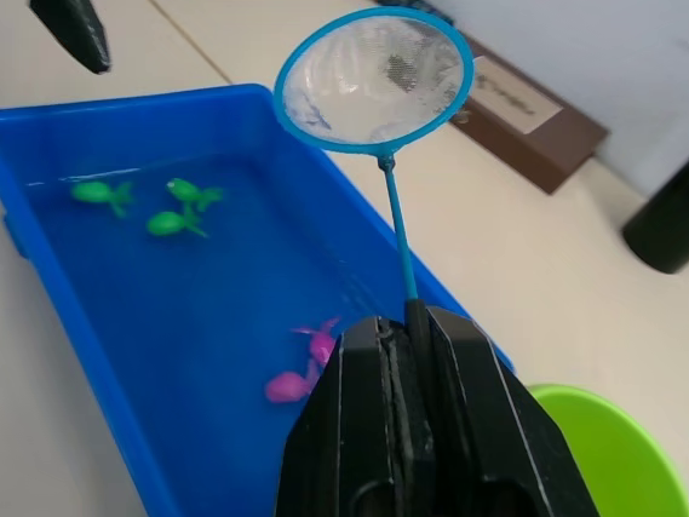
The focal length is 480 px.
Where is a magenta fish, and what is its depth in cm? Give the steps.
Position in the image: (287, 386)
Opposite edges: (287, 371), (300, 399)
Apparent size = sqrt((300 - 287)**2 + (399 - 371)**2) = 31 px
Real size ~ 1.7 cm
Depth = focal length * real size / apparent size = 480 * 1.7 / 31 = 26.3 cm
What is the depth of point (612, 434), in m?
0.251
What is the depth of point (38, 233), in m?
0.228
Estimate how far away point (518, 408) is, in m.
0.063
